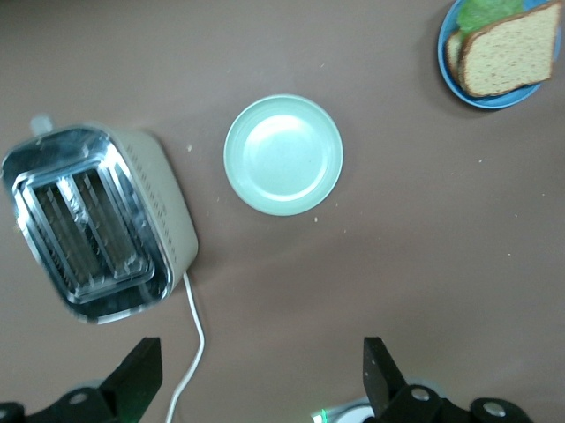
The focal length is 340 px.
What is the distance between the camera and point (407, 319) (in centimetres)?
66.3

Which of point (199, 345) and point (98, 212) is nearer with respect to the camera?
point (98, 212)

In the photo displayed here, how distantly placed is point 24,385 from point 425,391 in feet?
2.71

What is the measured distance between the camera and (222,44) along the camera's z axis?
0.55 metres

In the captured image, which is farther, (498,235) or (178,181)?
(498,235)

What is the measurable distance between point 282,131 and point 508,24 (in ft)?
1.23

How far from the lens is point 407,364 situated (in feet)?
2.24

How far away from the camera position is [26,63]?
1.795ft

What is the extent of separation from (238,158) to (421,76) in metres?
0.34

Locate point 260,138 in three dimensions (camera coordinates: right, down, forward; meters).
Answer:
(-0.041, -0.129, 0.578)

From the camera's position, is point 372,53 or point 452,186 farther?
point 452,186

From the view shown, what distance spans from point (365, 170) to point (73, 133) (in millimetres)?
440

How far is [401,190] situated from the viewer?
0.61 m

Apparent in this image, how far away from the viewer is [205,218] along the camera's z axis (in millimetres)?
608

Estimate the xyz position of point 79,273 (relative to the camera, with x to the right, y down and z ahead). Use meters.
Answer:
(-0.263, 0.074, 0.432)

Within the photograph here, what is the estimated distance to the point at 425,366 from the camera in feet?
2.25

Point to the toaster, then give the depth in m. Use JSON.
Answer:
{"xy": [97, 225], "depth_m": 0.429}

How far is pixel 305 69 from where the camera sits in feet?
1.86
